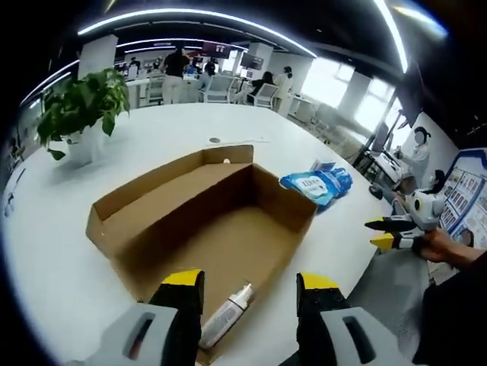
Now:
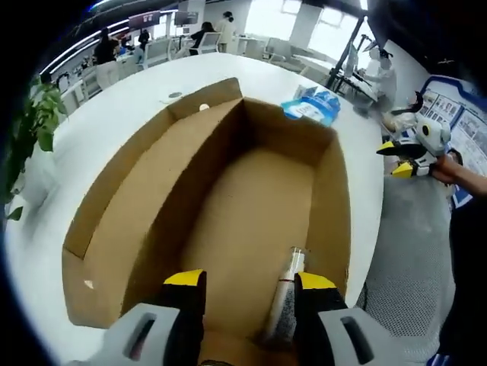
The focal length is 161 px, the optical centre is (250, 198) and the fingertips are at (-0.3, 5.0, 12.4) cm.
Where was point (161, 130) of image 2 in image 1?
[192, 167]
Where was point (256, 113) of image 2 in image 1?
[258, 178]
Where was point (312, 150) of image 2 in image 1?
[295, 218]
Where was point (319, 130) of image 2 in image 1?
[303, 201]
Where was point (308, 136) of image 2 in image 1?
[294, 205]
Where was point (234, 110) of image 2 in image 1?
[241, 171]
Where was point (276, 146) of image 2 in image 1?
[267, 208]
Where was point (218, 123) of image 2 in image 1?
[224, 177]
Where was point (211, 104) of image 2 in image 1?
[231, 161]
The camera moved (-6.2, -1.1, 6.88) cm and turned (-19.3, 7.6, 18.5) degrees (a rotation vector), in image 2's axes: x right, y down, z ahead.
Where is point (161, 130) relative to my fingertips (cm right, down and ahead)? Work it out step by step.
Same point in image 1: (192, 167)
Lens distortion: too large to triangulate
Depth by eye ≈ 24.2 cm
Right of the camera ≈ -16.3 cm
Down from the camera ≈ -12.5 cm
From the fingertips = (right, down, depth) − fingertips = (-16.3, -12.5, 24.2) − (-0.3, 5.0, 12.4) = (-16.0, -17.5, 11.8) cm
Between the fingers? no
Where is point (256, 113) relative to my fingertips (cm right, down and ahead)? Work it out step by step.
Same point in image 1: (258, 178)
Lens distortion: small
Corrected for the turn = (258, 178) rotated by (19.3, -7.6, -18.5) degrees = (219, 121)
Shift in x = 219 − 256 = -37 px
Pixels from centre = 219 − 250 = -31 px
Depth = (focal length × move right − pixels from centre × move ahead) / shift = (161 × (-6.2) − (-31) × 6.88) / (-37) = (-998.2 − (-213.28)) / (-37) = -784.92 / (-37) = 21.2 cm
Right of the camera ≈ 0.8 cm
Down from the camera ≈ -12.4 cm
From the fingertips = (right, down, depth) − fingertips = (0.8, -12.4, 21.2) − (-0.3, 5.0, 12.4) = (1.1, -17.4, 8.8) cm
Between the fingers? no
